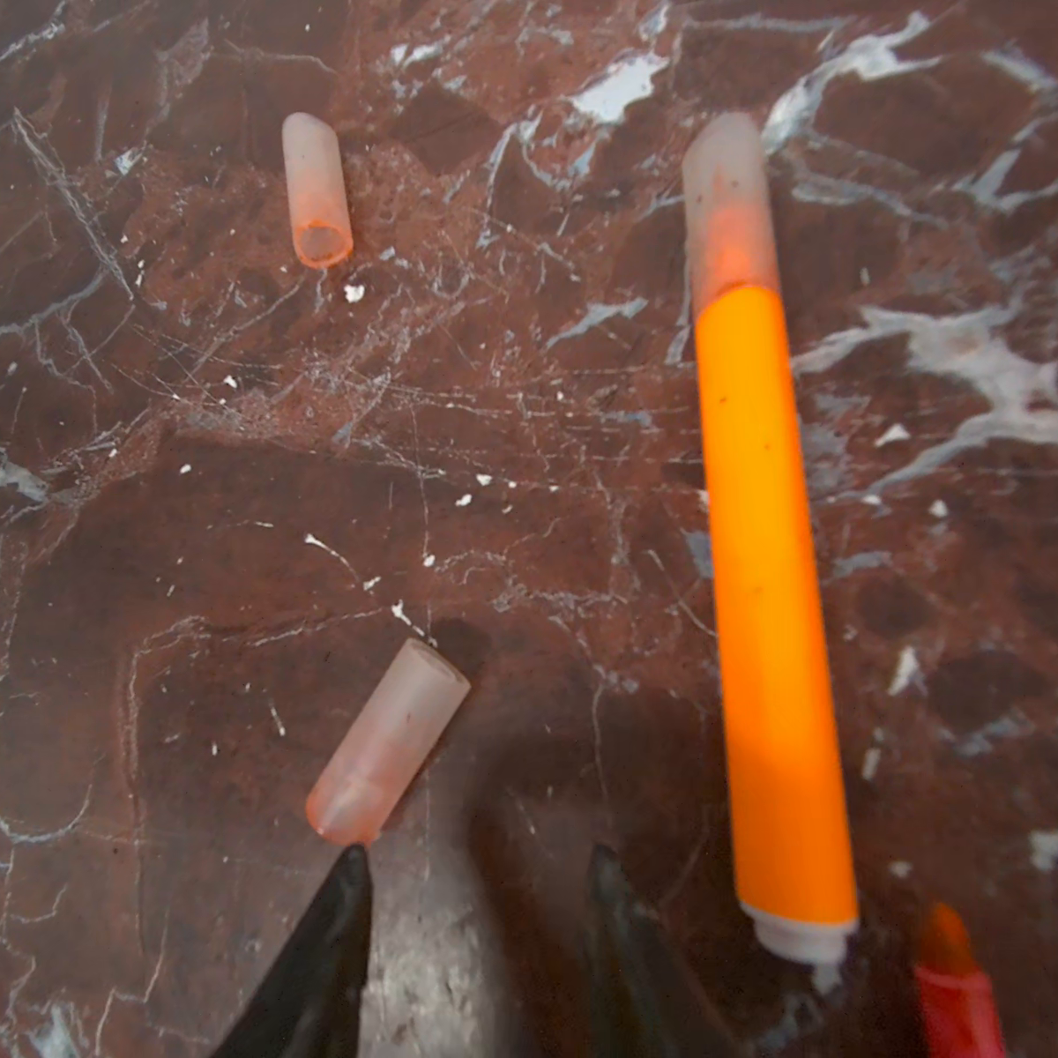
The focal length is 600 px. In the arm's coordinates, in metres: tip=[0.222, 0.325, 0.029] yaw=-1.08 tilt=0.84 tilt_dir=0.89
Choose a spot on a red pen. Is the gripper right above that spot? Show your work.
Red pen: at (958, 1008)
Spot straight below the gripper: (502, 851)
Offset right in the image ≈ 0.065 m
Offset up in the image ≈ -0.012 m
Image right, in the arm's axes = (cos(yaw), sin(yaw)) = (cos(-1.08), sin(-1.08)) = (0.471, -0.882)
Image up, in the arm's axes = (-sin(yaw), cos(yaw)) = (0.882, 0.471)
Move = offset right × image right + offset up × image up = 0.065 × (0.471, -0.882) + (-0.012) × (0.882, 0.471) = (0.020, -0.063) m
New position = tip + move = (0.222, 0.325) + (0.020, -0.063) = (0.242, 0.262) m
Distance to move = √(0.020² + (-0.063)²) = 0.066 m
Lined up (within 0.02 m)? 0.066 ≥ 0.02, so no
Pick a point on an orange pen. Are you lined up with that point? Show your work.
Orange pen: at (793, 868)
Spot straight below the gripper: (502, 851)
Offset right in the image ≈ 0.048 m
Offset up in the image ≈ 0.003 m
Image right, in the arm's axes = (cos(yaw), sin(yaw)) = (cos(-1.08), sin(-1.08)) = (0.471, -0.882)
Image up, in the arm's axes = (-sin(yaw), cos(yaw)) = (0.882, 0.471)
Move = offset right × image right + offset up × image up = 0.048 × (0.471, -0.882) + 0.003 × (0.882, 0.471) = (0.025, -0.041) m
New position = tip + move = (0.222, 0.325) + (0.025, -0.041) = (0.247, 0.284) m
Distance to move = √(0.025² + (-0.041)²) = 0.048 m
Lined up (within 0.02 m)? 0.048 ≥ 0.02, so no
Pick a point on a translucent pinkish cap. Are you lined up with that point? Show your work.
Translucent pinkish cap: at (317, 200)
Spot straight below the gripper: (502, 851)
Offset right in the image ≈ -0.043 m
Offset up in the image ≈ 0.143 m
Image right, in the arm's axes = (cos(yaw), sin(yaw)) = (cos(-1.08), sin(-1.08)) = (0.471, -0.882)
Image up, in the arm's axes = (-sin(yaw), cos(yaw)) = (0.882, 0.471)
Move = offset right × image right + offset up × image up = -0.043 × (0.471, -0.882) + 0.143 × (0.882, 0.471) = (0.106, 0.105) m
New position = tip + move = (0.222, 0.325) + (0.106, 0.105) = (0.328, 0.430) m
Distance to move = √(0.106² + 0.105²) = 0.149 m
Lined up (within 0.02 m)? 0.149 ≥ 0.02, so no
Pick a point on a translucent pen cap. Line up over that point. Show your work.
Translucent pen cap: at (729, 218)
Spot straight below the gripper: (502, 851)
Offset right in the image ≈ 0.052 m
Offset up in the image ≈ 0.105 m
Image right, in the arm's axes = (cos(yaw), sin(yaw)) = (cos(-1.08), sin(-1.08)) = (0.471, -0.882)
Image up, in the arm's axes = (-sin(yaw), cos(yaw)) = (0.882, 0.471)
Move = offset right × image right + offset up × image up = 0.052 × (0.471, -0.882) + 0.105 × (0.882, 0.471) = (0.117, 0.004) m
New position = tip + move = (0.222, 0.325) + (0.117, 0.004) = (0.339, 0.329) m
Distance to move = √(0.117² + 0.004²) = 0.117 m
Lined up before moving (within 0.02 m)? 0.117 ≥ 0.02, so no
